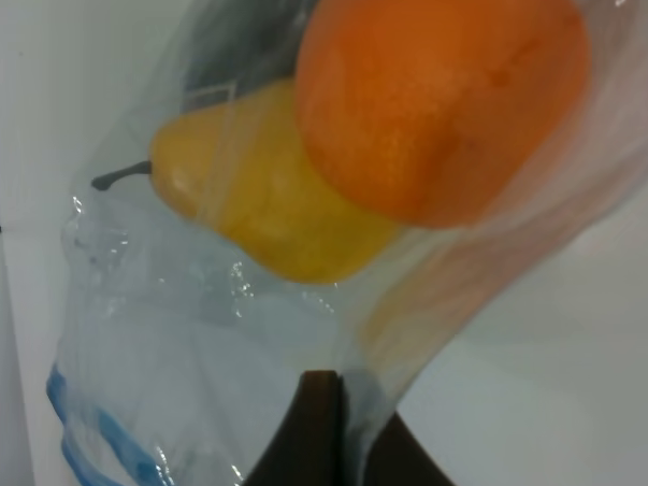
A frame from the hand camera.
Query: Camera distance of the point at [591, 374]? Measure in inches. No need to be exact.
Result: 7
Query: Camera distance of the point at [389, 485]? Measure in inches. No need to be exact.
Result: 3
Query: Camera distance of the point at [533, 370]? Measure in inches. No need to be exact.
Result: 8
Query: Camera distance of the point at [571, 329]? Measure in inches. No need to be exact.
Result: 7
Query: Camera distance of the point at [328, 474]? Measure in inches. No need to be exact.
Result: 3
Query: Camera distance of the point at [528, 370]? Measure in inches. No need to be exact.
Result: 8
